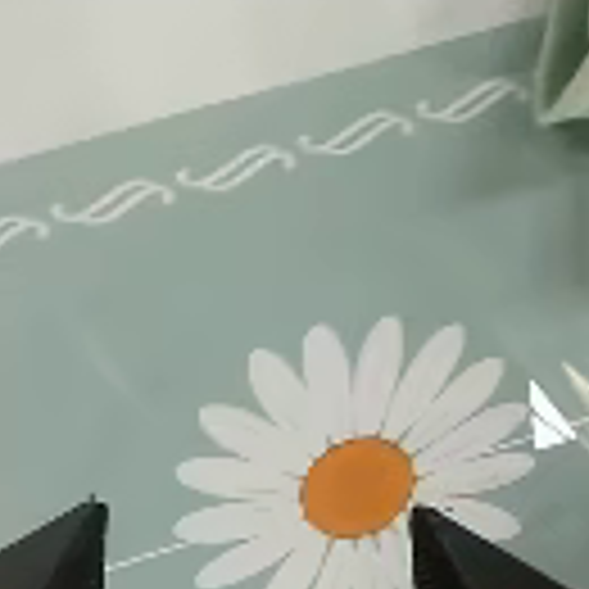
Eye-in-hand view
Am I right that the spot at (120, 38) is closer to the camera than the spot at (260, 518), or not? yes
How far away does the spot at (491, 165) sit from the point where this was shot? 31.6 centimetres
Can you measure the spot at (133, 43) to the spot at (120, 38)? 0.4 centimetres
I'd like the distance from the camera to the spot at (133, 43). 28.0 centimetres
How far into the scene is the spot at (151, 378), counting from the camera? 31.2 centimetres
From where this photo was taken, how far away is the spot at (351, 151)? 30.4 centimetres
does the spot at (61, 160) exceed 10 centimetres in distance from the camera yes
